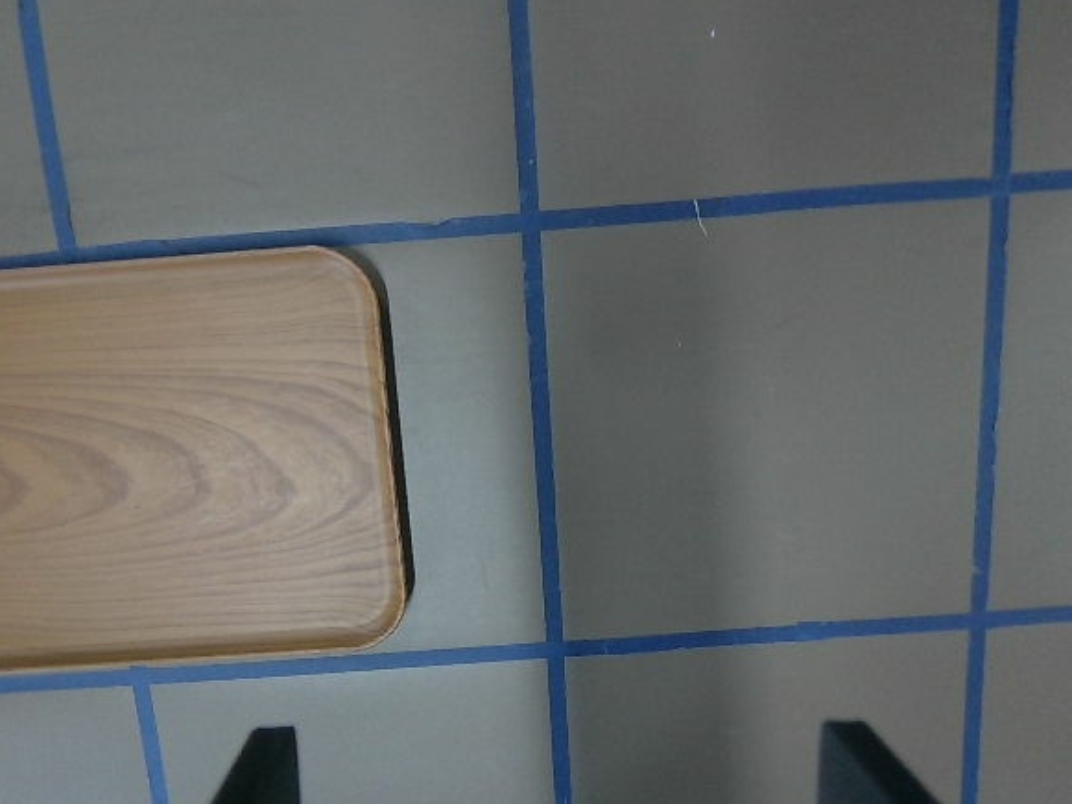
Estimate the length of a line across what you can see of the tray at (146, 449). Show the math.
Actual span ≈ 22.5 cm
Edge pixels: (127, 263), (152, 659)
Apparent span = sqrt((152 - 127)^2 + (659 - 263)^2) = 397 px
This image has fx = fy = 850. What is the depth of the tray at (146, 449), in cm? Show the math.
Distance from the camera = focal length * actual span / apparent span = 850 * 22.5 / 397 = 48.2 cm
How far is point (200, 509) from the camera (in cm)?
47.5
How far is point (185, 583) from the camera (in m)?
0.485
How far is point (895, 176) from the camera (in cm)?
43.7
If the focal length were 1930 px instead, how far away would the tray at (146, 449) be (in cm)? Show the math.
Distance from the camera = focal length * actual span / apparent span = 1930 * 22.5 / 397 = 109.4 cm
